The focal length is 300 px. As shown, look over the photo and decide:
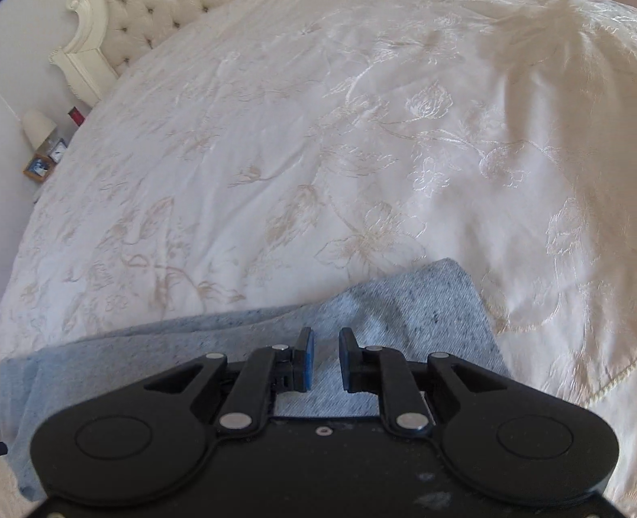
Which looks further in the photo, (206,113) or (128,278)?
(206,113)

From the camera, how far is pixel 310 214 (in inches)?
8.09

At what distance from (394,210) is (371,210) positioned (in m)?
0.02

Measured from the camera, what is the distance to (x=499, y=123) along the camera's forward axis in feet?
0.61

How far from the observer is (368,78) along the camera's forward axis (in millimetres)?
275

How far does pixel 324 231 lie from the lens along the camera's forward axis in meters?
0.19

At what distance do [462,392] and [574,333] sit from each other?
110 millimetres

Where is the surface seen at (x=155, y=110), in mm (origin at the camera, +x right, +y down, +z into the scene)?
(-351, -318, 521)

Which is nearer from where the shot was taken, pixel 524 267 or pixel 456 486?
pixel 456 486

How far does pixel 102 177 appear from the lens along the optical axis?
425 millimetres

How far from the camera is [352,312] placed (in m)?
0.14

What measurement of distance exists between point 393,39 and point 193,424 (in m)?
0.44

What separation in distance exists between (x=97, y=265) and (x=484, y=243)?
14.28 inches

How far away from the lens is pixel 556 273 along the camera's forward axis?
5.08 inches

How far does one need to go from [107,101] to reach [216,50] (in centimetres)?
66.6

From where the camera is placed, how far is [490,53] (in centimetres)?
22.8

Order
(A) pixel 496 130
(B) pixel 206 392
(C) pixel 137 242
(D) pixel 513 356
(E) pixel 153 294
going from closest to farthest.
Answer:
(B) pixel 206 392, (D) pixel 513 356, (A) pixel 496 130, (E) pixel 153 294, (C) pixel 137 242

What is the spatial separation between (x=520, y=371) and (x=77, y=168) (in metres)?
0.92

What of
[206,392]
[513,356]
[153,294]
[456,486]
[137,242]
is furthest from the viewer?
[137,242]

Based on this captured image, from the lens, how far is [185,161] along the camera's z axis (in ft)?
1.00

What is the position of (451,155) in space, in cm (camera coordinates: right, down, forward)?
(9.3, -7.3, 18.9)

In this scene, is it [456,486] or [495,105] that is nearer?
[456,486]

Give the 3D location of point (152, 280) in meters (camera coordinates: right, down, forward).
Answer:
(-0.141, 0.018, 0.228)
